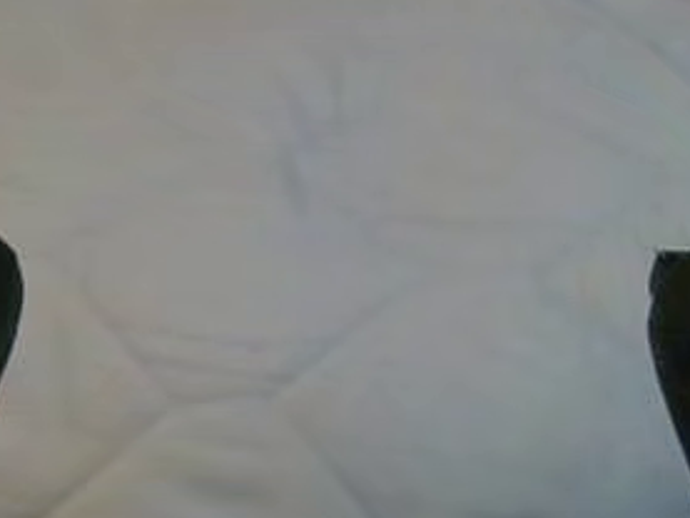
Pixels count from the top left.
[INFO] the spot at pixel [330, 287] depth value: 0.385 meters
[INFO] depth reading for the spot at pixel [138, 205]: 0.421 meters
[INFO] the spot at pixel [297, 70] depth (from camera): 0.497 meters
[INFO] the spot at pixel [265, 471] depth value: 0.342 meters
